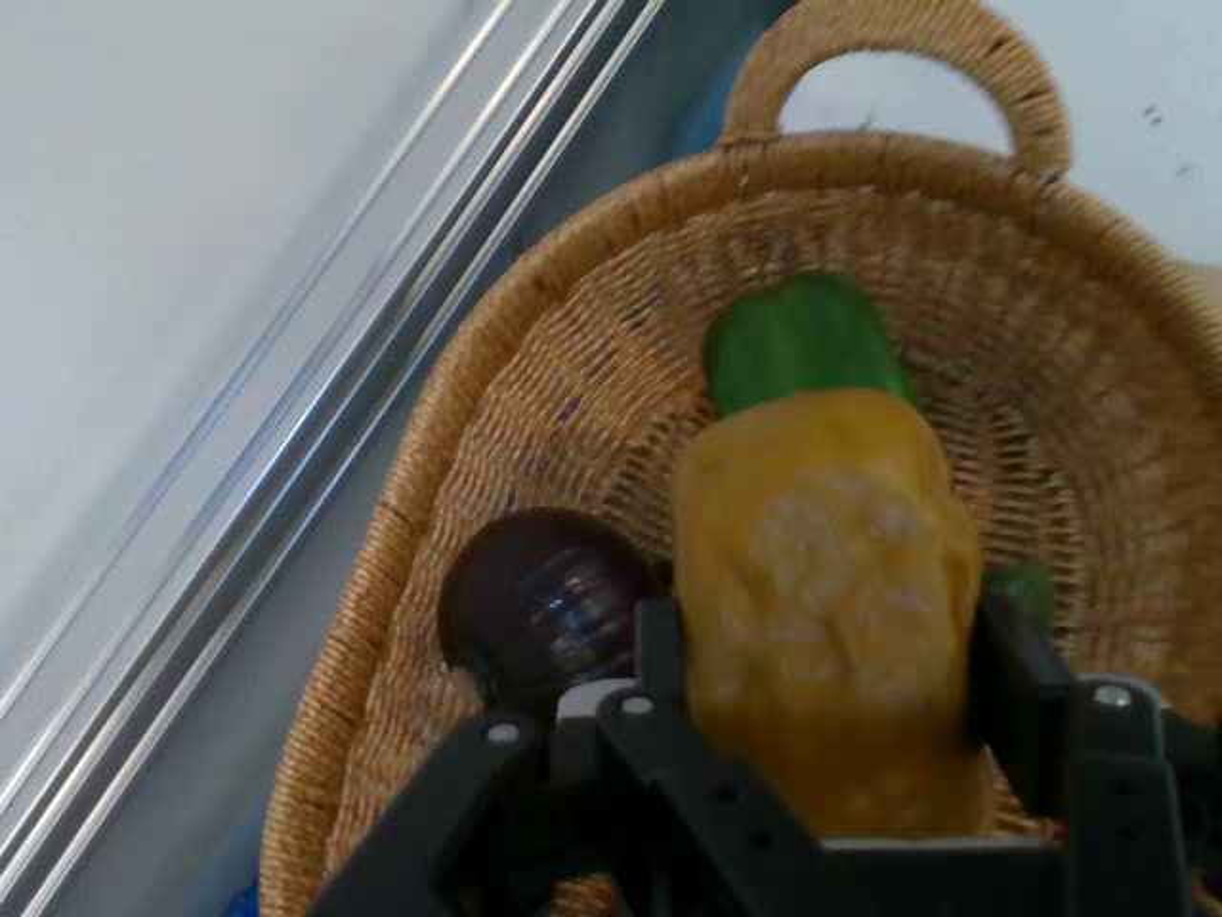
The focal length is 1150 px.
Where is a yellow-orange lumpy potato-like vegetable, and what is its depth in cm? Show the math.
Pixel: (833, 614)
Opposite edges: (684, 624), (974, 609)
Apparent size = √((974 − 684)² + (624 − 609)²) = 290 px
Real size ≈ 4.2 cm
Distance from the camera = focal length × real size ÷ apparent size = 1150 × 4.2 ÷ 290 = 16.7 cm
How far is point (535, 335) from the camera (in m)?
0.42
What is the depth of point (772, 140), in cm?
38.3
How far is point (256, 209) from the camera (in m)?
0.56
